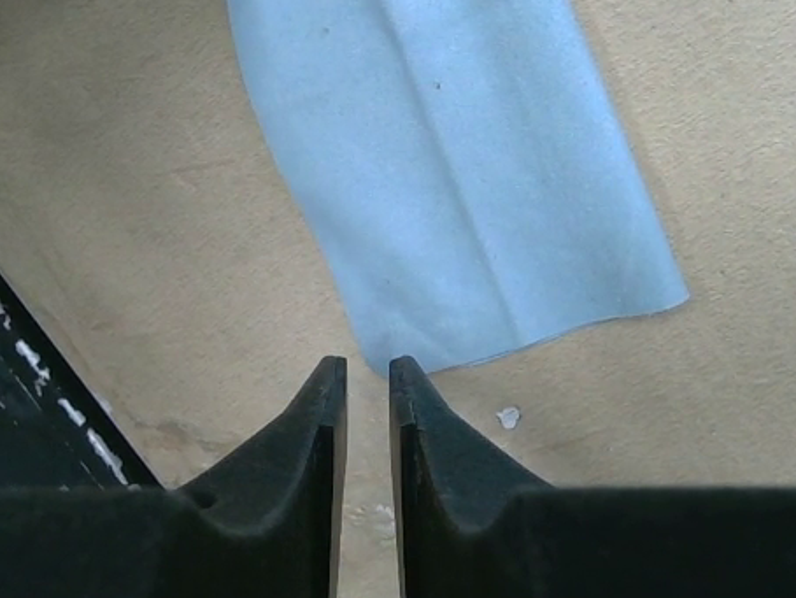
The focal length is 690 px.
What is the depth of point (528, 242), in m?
0.150
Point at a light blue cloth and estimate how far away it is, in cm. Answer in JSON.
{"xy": [444, 137], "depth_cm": 14.9}
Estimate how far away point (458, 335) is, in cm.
16.1
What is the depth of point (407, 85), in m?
0.148
